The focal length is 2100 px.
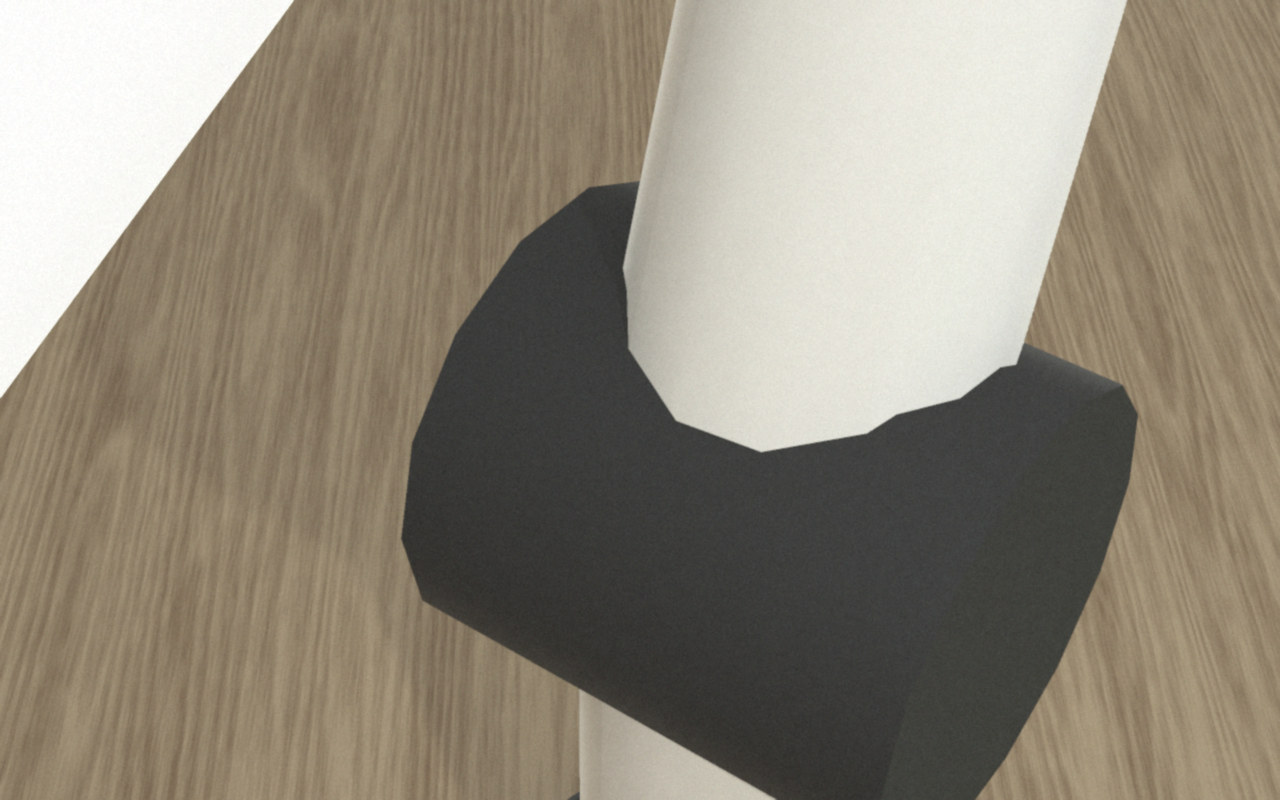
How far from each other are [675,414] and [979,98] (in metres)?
0.085

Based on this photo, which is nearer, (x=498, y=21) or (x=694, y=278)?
(x=694, y=278)

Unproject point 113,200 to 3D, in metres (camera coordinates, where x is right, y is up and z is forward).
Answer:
(-0.039, 0.015, 0.157)

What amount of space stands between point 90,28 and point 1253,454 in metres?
0.666

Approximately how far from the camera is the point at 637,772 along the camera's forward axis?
1.509 feet

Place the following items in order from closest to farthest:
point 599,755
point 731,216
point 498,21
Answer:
point 731,216 < point 599,755 < point 498,21

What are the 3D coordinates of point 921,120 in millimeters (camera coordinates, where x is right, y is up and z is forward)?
(49, 48, 363)

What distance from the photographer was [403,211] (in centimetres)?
85.5

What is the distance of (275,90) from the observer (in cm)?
91.9

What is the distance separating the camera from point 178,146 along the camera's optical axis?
0.532 ft

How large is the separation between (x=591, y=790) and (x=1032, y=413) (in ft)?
0.513

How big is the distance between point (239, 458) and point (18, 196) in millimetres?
611

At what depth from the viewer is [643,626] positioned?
40.8cm

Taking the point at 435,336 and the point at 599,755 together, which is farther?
the point at 435,336

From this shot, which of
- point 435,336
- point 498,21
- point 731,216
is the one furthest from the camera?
point 498,21

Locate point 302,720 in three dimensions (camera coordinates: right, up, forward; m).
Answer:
(-0.105, -0.100, 0.657)

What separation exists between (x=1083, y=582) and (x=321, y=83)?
1.811 ft

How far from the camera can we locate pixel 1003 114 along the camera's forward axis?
1.202 feet

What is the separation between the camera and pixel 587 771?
1.611 feet

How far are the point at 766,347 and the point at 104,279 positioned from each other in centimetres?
49.2

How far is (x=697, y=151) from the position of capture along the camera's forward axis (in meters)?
0.386

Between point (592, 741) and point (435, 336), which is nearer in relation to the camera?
point (592, 741)

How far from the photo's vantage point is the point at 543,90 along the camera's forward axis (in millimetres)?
923
